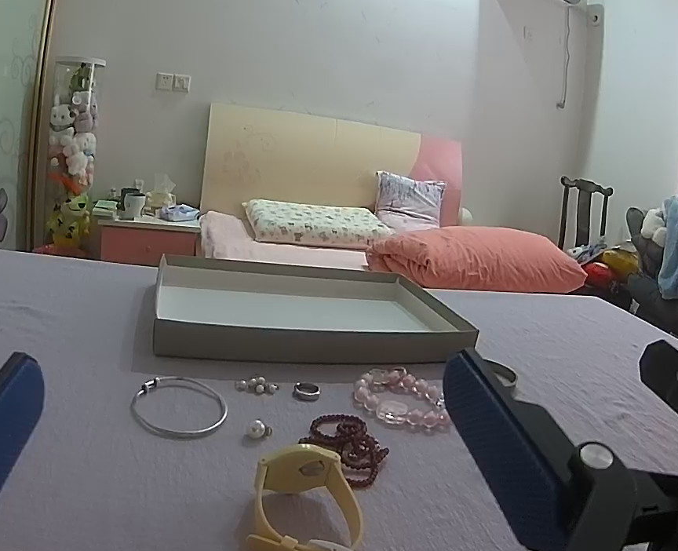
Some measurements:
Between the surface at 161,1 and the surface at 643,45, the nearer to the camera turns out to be the surface at 161,1.
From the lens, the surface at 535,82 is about 2.95 m away.
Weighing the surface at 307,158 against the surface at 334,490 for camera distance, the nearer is the surface at 334,490.
